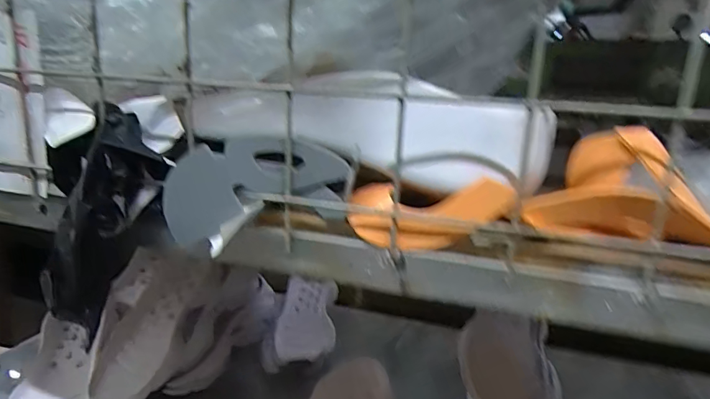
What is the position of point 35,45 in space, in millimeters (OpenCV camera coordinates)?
(-222, -107, 332)

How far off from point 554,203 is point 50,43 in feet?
1.16

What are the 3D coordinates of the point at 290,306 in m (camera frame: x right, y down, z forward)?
(-0.122, 0.202, 0.906)

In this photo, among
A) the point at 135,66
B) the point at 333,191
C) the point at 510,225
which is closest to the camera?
the point at 510,225

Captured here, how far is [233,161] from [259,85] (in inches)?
1.94

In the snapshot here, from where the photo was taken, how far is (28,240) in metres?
1.49

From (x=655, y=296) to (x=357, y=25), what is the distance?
221mm

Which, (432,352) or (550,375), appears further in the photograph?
(432,352)

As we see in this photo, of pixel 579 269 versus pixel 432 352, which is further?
pixel 432 352

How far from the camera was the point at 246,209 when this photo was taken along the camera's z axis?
30.2 cm

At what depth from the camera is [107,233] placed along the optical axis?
12.08 inches

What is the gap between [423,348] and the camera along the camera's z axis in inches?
33.46

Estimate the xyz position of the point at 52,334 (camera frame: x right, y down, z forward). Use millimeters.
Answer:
(-453, 203, 714)

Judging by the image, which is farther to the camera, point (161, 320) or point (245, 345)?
point (245, 345)

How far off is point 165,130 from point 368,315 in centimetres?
76.9

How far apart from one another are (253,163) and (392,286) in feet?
0.37

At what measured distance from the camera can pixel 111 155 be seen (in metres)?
0.30

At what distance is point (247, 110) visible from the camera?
1.015 ft

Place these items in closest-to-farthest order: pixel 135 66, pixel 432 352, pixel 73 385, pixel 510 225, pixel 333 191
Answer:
pixel 510 225 → pixel 333 191 → pixel 135 66 → pixel 73 385 → pixel 432 352

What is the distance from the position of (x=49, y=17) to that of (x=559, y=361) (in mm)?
881

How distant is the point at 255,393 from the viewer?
28.09 inches

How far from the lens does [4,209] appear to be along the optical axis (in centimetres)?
37.5

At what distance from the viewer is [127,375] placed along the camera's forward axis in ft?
2.08
